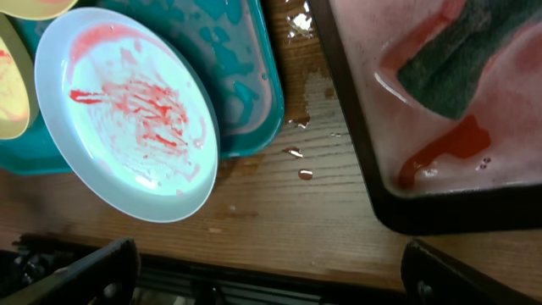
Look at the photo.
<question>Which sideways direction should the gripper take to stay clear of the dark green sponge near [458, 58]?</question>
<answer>left</answer>
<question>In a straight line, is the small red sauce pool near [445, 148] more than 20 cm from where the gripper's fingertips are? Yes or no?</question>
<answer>No.</answer>
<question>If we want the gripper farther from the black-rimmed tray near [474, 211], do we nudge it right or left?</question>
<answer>left</answer>
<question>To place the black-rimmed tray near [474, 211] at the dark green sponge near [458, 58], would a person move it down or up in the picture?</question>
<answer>up</answer>
